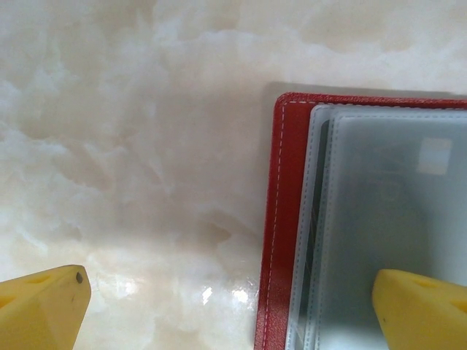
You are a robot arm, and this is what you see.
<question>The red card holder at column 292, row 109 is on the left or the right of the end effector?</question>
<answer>right</answer>
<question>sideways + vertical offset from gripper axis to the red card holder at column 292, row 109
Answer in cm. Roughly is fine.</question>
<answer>right by 2 cm and up by 5 cm</answer>
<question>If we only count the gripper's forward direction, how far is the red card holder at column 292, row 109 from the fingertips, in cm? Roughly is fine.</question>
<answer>3 cm</answer>
